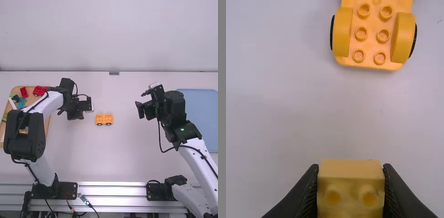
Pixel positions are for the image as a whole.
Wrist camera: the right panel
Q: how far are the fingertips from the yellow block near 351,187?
1.1cm away.
